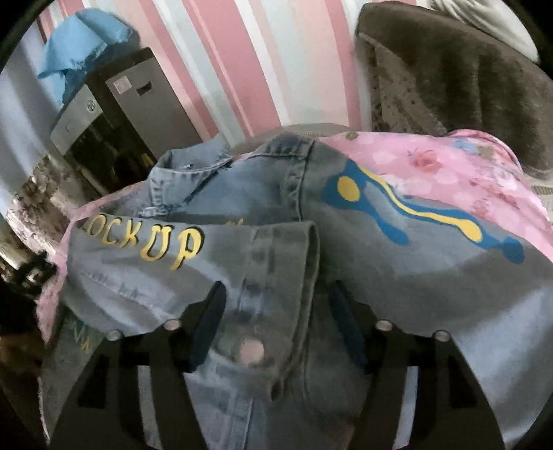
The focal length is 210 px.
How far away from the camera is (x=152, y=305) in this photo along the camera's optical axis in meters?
0.14

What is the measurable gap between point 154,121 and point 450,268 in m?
0.75

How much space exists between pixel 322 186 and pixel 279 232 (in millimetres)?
46

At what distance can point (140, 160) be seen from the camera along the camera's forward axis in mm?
519

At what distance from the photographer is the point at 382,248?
0.13 metres

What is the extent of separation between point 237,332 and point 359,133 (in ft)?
0.78

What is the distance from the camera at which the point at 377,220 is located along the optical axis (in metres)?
0.14

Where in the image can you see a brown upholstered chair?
[460, 76]

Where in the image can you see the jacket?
[415, 249]

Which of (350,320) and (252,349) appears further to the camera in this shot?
(252,349)

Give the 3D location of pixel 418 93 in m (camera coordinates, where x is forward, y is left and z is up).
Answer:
(0.236, -0.230, 0.216)

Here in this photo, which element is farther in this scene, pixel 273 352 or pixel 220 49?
pixel 220 49

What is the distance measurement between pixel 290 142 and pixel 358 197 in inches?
2.78

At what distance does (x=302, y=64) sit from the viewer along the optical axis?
513mm

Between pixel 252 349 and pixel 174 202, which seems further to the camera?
pixel 174 202

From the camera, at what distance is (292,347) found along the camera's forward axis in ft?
0.33

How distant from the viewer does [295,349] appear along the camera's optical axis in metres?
0.10

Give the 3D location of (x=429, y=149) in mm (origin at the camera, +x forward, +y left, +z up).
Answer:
(175, -166, 85)

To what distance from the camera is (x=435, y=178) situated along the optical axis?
15.6 centimetres
